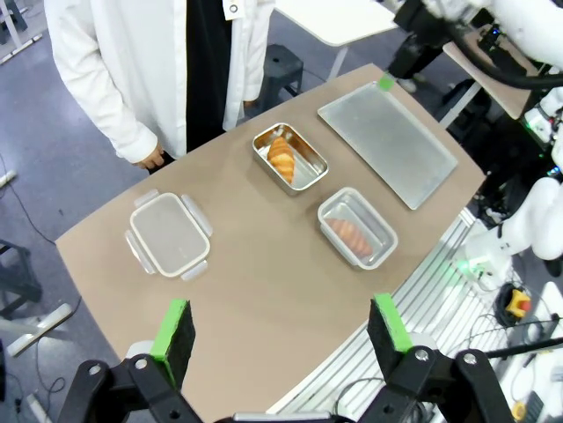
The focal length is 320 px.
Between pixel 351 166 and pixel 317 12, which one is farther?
pixel 317 12

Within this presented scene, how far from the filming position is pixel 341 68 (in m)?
2.364

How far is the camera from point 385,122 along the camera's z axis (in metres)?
0.967

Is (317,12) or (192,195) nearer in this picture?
(192,195)

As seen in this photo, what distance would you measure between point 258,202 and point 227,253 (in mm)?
148

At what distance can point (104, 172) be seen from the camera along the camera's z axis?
1639 millimetres

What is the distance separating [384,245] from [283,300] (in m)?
0.283

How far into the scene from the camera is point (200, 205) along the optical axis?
0.738m

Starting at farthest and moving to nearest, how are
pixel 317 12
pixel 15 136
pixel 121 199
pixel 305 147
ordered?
pixel 15 136, pixel 317 12, pixel 305 147, pixel 121 199

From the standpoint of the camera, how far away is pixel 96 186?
1.595m

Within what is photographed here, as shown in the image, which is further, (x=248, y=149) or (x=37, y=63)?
(x=37, y=63)

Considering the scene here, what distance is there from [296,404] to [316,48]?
255.1cm

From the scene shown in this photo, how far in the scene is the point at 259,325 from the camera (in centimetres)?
65.3

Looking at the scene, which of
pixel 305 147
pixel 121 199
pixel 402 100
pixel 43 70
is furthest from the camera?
pixel 43 70

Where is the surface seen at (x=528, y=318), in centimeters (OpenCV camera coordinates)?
(96.2, 39.7, 93.2)

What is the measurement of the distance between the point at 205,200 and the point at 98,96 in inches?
13.65

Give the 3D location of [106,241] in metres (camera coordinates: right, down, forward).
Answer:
(-0.403, 0.059, 0.662)

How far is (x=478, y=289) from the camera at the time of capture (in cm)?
92.9

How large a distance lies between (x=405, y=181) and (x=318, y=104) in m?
0.356

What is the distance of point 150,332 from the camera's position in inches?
23.81

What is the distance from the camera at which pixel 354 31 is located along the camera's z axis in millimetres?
1171

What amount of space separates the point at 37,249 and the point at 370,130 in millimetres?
1733

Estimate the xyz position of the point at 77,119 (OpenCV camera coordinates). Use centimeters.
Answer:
(-134.7, -64.0, 174.8)
